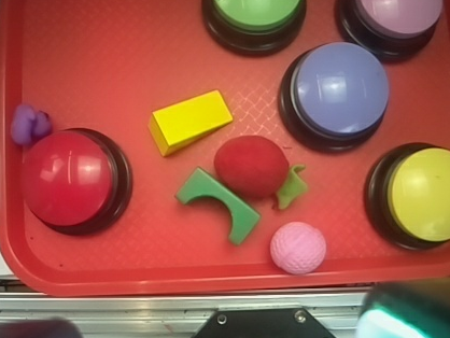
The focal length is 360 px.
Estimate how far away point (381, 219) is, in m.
0.279
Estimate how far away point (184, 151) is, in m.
0.292
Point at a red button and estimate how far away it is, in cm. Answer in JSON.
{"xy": [72, 179], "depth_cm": 25.5}
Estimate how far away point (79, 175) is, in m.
0.256
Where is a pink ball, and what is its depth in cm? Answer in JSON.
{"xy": [297, 247], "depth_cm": 26.1}
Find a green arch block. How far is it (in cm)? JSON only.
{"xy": [227, 200], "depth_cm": 26.4}
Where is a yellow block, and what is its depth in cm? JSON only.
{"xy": [191, 122], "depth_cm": 27.9}
